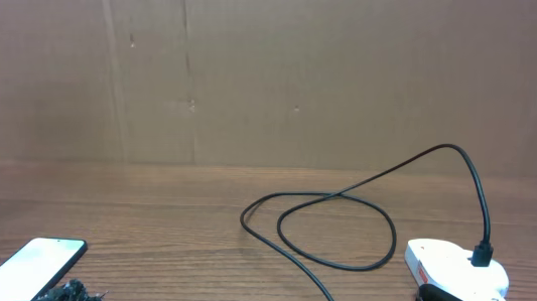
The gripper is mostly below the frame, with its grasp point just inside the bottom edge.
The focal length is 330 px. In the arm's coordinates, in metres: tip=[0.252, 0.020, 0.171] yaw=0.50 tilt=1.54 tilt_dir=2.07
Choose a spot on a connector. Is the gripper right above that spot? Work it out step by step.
Connector: at (482, 256)
Going straight down, the gripper lands: below the picture
Gap right in the picture ≈ 0.201 m
Gap up in the picture ≈ 0.162 m
Picture right, in the arm's axes = (cos(yaw), sin(yaw)) = (cos(0.50), sin(0.50)) = (0.878, 0.479)
Picture up, in the arm's axes = (-sin(yaw), cos(yaw)) = (-0.479, 0.878)
Move = gap right × picture right + gap up × picture up = 0.201 × (0.878, 0.479) + 0.162 × (-0.479, 0.878) = (0.099, 0.239) m
Goal = tip + move = (0.252, 0.020) + (0.099, 0.239) = (0.351, 0.259) m
Length of the move = √(0.099² + 0.239²) = 0.259 m
Lined up (within 0.02 m)? 0.259 ≥ 0.02, so no
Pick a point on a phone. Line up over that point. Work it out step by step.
Phone: at (29, 273)
Going straight down, the gripper lands: below the picture
Gap right in the picture ≈ -0.254 m
Gap up in the picture ≈ 0.205 m
Picture right, in the arm's axes = (cos(yaw), sin(yaw)) = (cos(0.50), sin(0.50)) = (0.878, 0.479)
Picture up, in the arm's axes = (-sin(yaw), cos(yaw)) = (-0.479, 0.878)
Move = gap right × picture right + gap up × picture up = -0.254 × (0.878, 0.479) + 0.205 × (-0.479, 0.878) = (-0.321, 0.058) m
Goal = tip + move = (0.252, 0.020) + (-0.321, 0.058) = (-0.069, 0.078) m
Length of the move = √((-0.321)² + 0.058²) = 0.326 m
Lined up to begin with (within 0.02 m)? 0.326 ≥ 0.02, so no
